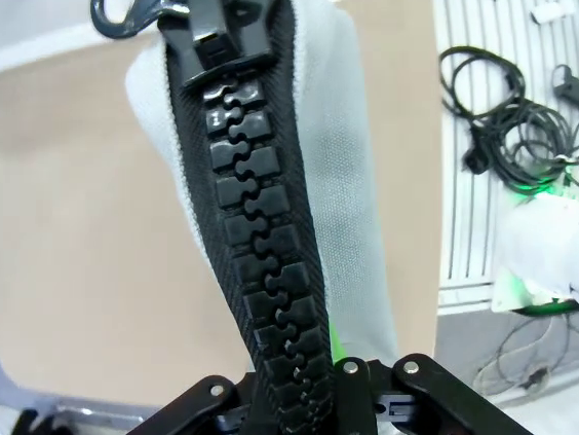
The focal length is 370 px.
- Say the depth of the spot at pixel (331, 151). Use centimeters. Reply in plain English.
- The estimated depth of the spot at pixel (331, 151) from the camera is 11.3 centimeters.
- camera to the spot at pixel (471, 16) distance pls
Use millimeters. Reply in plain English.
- In this image, the depth of the spot at pixel (471, 16) is roughly 466 millimeters.
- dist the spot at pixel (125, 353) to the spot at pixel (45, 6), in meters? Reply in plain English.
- The vector from the spot at pixel (125, 353) to the spot at pixel (45, 6) has a length of 0.429 meters.
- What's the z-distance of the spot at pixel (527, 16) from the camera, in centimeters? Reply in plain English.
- The camera sees the spot at pixel (527, 16) at a depth of 46.3 centimeters.
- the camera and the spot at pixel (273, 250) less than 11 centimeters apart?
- Yep.
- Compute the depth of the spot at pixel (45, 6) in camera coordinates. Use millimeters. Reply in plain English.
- Measured from the camera, the spot at pixel (45, 6) is 321 millimeters away.
